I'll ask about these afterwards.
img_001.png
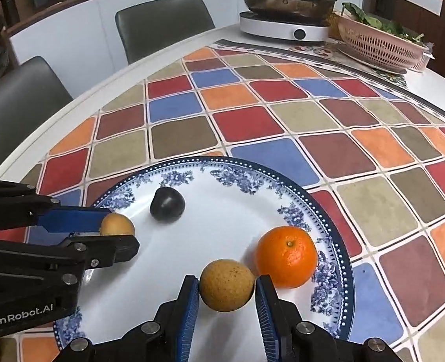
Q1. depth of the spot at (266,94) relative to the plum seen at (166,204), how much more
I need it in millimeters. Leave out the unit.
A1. 151

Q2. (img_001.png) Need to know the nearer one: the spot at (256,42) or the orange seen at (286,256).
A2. orange seen at (286,256)

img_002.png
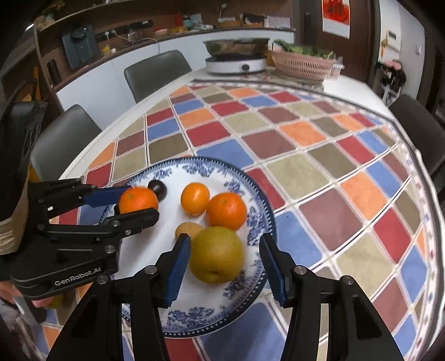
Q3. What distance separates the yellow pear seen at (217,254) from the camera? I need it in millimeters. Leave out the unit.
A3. 116

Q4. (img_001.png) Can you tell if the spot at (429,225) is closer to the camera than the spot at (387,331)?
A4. No

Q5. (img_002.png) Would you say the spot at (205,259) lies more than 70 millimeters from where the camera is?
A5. Yes

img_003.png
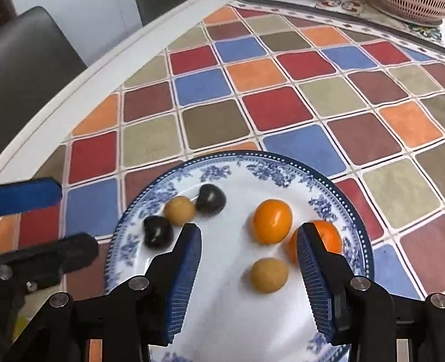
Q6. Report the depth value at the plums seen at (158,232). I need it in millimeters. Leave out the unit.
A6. 219

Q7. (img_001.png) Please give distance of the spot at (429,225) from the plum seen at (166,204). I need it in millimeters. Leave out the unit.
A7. 242

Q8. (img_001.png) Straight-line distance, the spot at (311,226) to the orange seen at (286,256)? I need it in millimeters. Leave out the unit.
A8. 46

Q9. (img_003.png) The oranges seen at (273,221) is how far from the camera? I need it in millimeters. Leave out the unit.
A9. 209

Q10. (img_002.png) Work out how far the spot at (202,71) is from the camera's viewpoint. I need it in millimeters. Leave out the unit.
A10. 617

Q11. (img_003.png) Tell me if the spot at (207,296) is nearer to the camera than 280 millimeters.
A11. Yes

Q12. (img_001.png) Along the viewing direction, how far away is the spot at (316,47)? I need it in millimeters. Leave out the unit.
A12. 516

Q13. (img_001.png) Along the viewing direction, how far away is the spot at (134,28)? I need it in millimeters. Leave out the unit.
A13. 607

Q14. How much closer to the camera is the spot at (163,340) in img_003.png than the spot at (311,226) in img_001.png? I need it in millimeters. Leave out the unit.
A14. 97

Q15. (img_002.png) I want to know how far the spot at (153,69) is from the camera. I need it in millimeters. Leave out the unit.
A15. 608

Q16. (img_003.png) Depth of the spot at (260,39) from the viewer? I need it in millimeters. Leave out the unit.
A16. 408

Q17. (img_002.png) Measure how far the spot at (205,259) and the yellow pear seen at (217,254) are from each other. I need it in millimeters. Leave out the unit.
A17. 9

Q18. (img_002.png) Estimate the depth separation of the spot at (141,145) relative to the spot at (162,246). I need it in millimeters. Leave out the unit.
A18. 127

